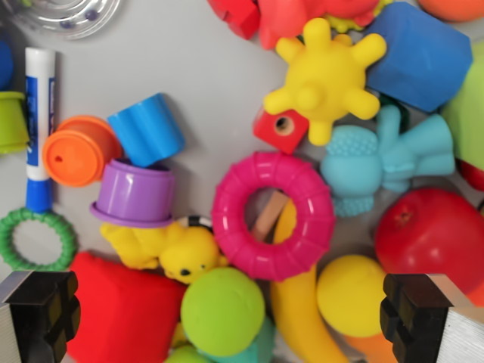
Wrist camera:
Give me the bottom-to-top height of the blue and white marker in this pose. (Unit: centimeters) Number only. 1.8
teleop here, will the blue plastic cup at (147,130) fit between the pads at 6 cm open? yes
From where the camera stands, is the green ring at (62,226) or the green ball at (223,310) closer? green ball
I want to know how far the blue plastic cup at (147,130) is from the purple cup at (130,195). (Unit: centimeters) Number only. 4.5
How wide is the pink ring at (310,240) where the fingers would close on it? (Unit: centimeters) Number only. 9.0
